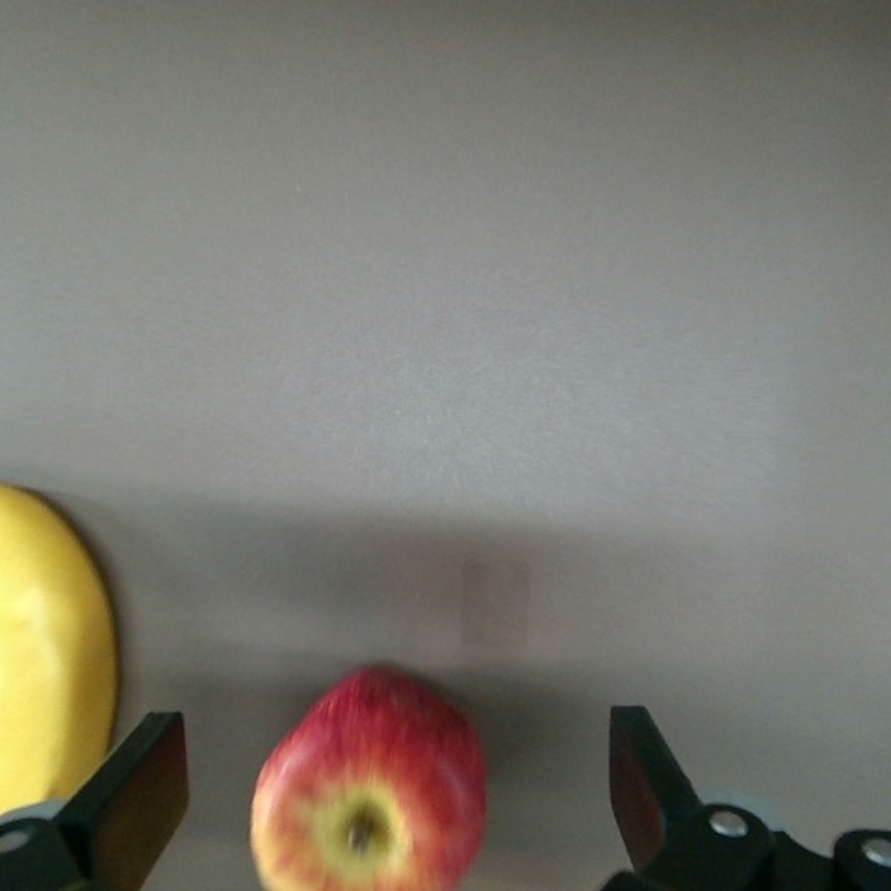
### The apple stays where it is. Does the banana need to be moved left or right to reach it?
right

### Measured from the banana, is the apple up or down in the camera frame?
down

